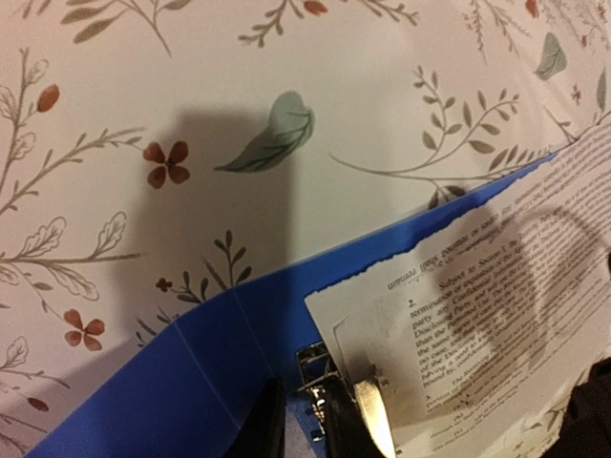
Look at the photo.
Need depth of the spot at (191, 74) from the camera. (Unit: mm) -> 72
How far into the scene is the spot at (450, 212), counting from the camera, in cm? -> 9.7
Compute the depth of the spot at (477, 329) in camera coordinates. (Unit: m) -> 0.109
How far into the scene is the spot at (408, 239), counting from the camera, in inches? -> 3.7
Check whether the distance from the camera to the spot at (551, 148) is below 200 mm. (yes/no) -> yes
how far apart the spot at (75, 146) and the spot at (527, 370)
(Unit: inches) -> 8.2
